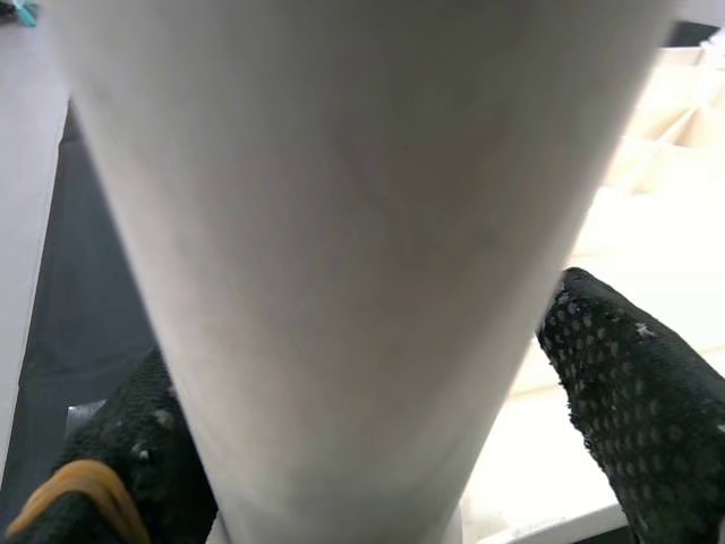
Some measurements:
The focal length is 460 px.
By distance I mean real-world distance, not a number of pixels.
A straight line from the spot at pixel (613, 466) to the spot at pixel (323, 512) would be 0.045m long.
By my estimate, the spot at pixel (323, 512) is 0.062m from the camera.
The estimated distance from the spot at pixel (599, 438) to the spot at pixel (383, 260) is 0.050m.
In camera coordinates, the spot at pixel (599, 363) has a depth of 0.075m.
The depth of the spot at pixel (605, 320) is 0.076m.
The spot at pixel (383, 260) lies at roughly 0.051m from the camera.
The spot at pixel (599, 363) and the spot at pixel (691, 407) sit about 0.015m from each other.
The camera is separated from the spot at pixel (599, 438) by 0.073m.
